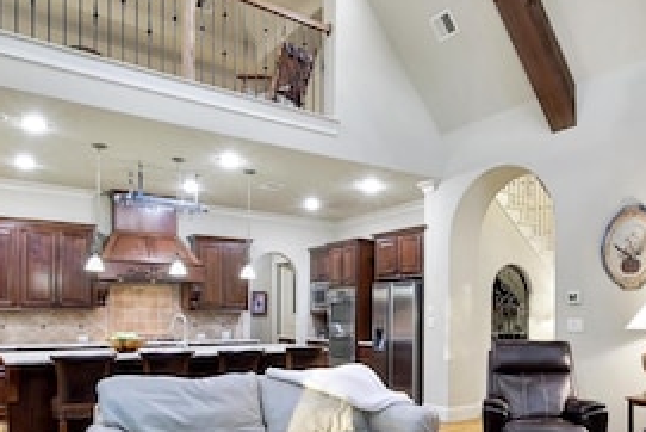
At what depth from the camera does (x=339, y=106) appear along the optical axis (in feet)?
19.3

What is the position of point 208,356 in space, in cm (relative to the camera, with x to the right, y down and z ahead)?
(-108, 143, 554)

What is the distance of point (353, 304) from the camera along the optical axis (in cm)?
762

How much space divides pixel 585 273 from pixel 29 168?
5.71 meters

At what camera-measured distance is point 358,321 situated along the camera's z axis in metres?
7.56

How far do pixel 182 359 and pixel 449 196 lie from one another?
130 inches

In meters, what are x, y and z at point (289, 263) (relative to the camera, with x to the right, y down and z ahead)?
(-0.46, 0.86, 9.16)

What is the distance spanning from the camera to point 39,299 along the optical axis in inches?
274

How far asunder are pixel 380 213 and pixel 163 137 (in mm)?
3848

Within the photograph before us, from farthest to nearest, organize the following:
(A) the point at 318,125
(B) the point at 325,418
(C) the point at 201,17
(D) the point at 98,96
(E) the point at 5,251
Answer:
(C) the point at 201,17
(E) the point at 5,251
(A) the point at 318,125
(D) the point at 98,96
(B) the point at 325,418

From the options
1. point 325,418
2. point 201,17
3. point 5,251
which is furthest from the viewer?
point 201,17

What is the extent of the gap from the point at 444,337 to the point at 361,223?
9.99 ft

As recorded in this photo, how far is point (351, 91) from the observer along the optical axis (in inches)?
236

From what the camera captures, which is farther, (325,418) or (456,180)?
(456,180)

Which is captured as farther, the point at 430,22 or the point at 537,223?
the point at 537,223

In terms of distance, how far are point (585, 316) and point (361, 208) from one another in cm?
409

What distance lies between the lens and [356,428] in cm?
356

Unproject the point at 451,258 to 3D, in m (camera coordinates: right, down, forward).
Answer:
(1.47, 0.53, 6.20)

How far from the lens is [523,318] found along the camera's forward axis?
26.6 feet

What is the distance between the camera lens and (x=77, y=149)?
5763 mm

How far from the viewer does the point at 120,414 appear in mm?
2993

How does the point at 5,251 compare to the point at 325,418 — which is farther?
the point at 5,251

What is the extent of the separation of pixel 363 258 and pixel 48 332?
4.03 metres
